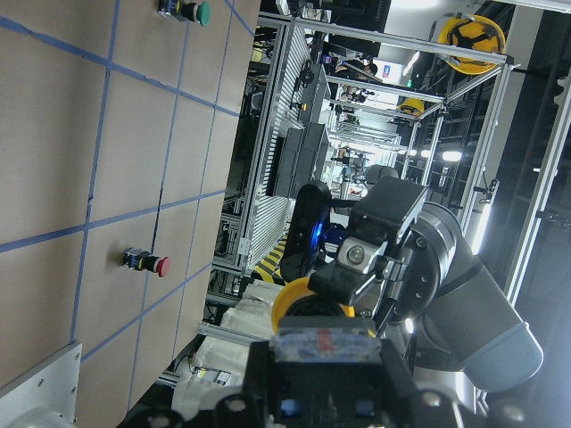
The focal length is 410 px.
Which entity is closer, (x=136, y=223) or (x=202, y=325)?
(x=136, y=223)

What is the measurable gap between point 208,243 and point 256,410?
1191 mm

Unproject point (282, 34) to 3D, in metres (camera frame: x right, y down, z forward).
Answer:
(-0.033, -0.830, 1.911)

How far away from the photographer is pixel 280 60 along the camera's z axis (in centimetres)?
189.8

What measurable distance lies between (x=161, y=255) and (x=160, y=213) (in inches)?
4.48

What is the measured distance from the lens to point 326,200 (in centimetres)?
32.0

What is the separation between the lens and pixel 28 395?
1.869ft

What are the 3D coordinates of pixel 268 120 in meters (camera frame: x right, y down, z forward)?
(-0.099, -0.428, 1.906)

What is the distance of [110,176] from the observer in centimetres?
65.8

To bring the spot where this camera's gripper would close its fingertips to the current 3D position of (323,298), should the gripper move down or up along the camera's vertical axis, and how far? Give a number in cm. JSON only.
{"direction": "up", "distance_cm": 2.2}

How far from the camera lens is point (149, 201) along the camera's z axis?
81.4 cm

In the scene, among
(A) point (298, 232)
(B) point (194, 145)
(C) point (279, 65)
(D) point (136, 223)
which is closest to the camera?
(A) point (298, 232)

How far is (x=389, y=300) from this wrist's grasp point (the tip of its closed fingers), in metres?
0.11

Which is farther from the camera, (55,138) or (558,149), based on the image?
(558,149)

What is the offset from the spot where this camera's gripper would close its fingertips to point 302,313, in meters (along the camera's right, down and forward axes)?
(-0.006, -0.016, 0.014)

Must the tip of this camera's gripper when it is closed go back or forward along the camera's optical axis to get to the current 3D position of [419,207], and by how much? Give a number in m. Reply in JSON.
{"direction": "forward", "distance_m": 0.083}

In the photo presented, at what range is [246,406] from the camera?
0.11 meters

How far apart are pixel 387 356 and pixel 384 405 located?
0.051 feet

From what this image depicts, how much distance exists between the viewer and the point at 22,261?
1.673 ft

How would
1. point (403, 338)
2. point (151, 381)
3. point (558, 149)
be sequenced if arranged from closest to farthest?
point (403, 338) < point (151, 381) < point (558, 149)

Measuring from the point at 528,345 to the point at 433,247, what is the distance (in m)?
0.19

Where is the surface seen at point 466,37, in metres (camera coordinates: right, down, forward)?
(0.943, -0.937, 2.197)

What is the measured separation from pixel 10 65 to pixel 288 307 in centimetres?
42.5

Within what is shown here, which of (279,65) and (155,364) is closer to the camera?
(155,364)

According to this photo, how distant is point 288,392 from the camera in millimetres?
134

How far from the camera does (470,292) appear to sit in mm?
385

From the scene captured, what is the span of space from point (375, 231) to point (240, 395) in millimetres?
119
